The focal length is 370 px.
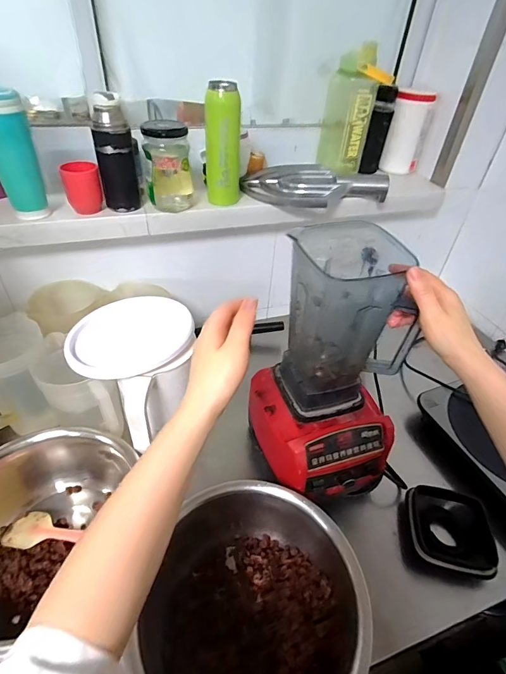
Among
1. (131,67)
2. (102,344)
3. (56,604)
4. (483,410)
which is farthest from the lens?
(131,67)

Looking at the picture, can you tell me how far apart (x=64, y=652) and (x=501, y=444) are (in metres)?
0.42

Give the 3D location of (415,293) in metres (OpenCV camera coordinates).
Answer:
(0.186, -0.049, 0.419)

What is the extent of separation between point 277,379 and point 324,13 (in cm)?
85.7

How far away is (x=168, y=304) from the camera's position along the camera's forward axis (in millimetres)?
678

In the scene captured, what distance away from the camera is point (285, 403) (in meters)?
0.62

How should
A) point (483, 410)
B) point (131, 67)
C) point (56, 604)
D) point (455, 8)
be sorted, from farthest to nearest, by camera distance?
1. point (455, 8)
2. point (131, 67)
3. point (483, 410)
4. point (56, 604)

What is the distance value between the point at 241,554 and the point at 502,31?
116.6 cm

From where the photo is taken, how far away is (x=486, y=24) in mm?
806

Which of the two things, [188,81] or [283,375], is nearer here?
[283,375]

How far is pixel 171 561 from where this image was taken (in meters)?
0.57

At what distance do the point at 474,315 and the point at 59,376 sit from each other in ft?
3.57

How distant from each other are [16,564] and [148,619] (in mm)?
209

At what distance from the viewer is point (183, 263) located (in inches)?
38.62

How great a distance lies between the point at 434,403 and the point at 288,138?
0.74 meters

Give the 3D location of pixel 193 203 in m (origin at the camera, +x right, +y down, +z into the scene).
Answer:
(-0.123, -0.279, 0.767)

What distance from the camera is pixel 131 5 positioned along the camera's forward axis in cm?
70.5

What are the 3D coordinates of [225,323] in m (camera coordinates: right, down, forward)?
(-0.029, -0.014, 0.386)

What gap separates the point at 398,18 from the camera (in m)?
0.90

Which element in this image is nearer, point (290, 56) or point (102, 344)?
point (102, 344)

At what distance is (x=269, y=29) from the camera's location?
824mm

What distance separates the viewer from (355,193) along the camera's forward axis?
0.83 meters

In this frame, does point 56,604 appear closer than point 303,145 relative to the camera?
Yes
